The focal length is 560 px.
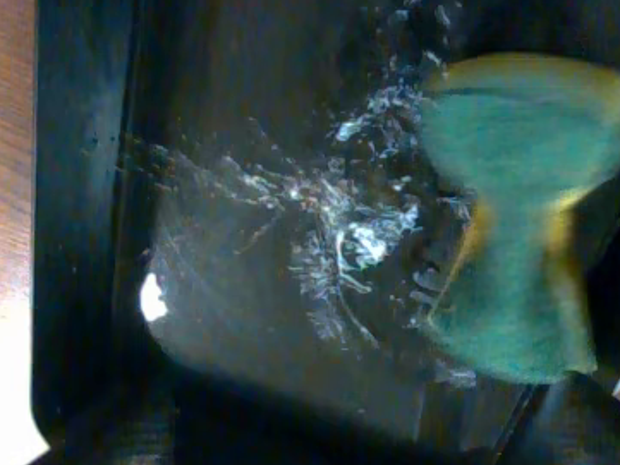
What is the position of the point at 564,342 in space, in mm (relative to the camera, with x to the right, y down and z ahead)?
(77, 33, 163)

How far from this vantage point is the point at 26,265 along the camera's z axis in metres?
0.264

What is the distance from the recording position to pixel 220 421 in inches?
10.42

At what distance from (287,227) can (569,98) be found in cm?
11.3

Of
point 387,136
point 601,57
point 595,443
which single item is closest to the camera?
point 595,443

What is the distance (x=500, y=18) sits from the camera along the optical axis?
161mm

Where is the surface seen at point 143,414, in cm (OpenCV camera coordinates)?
(-2.4, 2.7, 8.6)

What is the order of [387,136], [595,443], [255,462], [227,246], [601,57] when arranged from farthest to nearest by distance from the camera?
[255,462] > [227,246] > [387,136] > [601,57] > [595,443]

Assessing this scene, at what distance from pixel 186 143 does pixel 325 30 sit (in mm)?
68

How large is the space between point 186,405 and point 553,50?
21.6cm

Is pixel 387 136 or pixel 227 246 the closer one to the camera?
pixel 387 136

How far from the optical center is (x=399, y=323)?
0.707 feet

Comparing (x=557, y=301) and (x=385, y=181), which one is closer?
(x=557, y=301)

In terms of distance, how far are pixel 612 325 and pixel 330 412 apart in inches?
5.00

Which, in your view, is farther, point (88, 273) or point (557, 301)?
point (88, 273)

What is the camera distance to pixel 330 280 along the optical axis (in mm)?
217

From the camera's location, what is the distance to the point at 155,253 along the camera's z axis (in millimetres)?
237

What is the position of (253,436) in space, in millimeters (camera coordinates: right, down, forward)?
(-25, 93, 261)

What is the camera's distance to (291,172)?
0.204 m

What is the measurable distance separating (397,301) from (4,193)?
173 mm

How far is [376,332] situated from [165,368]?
10.2 centimetres

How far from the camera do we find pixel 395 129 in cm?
18.5

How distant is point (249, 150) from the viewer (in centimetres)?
20.5
